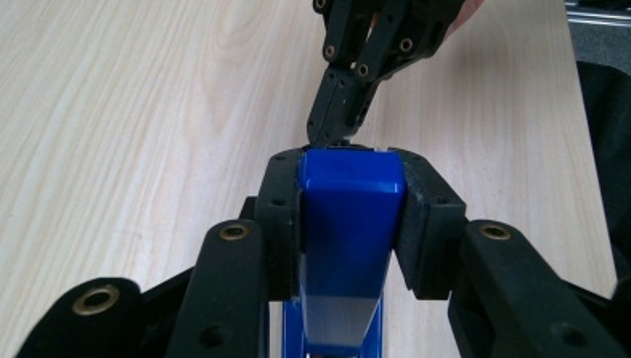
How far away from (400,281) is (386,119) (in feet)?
0.345

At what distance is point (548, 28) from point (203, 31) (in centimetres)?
26.5

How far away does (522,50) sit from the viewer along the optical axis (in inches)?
9.84

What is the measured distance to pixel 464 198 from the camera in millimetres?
208

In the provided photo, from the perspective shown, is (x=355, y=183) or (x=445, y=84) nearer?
(x=355, y=183)

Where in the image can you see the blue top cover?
[350,228]

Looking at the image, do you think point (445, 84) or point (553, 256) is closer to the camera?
point (553, 256)

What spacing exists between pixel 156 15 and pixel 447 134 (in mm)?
248

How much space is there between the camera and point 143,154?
23.3 centimetres

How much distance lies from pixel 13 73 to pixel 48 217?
0.435ft

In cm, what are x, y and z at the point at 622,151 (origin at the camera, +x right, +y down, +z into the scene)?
(21.5, -1.9, 23.9)

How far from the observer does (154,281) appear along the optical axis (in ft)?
0.653

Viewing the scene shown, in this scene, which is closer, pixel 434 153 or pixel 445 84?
pixel 434 153

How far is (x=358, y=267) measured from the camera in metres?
0.087

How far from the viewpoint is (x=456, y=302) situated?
0.073m

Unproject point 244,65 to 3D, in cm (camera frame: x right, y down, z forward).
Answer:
(-5.2, -8.5, 25.9)

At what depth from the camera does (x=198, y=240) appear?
8.15 inches

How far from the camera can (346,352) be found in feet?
0.501
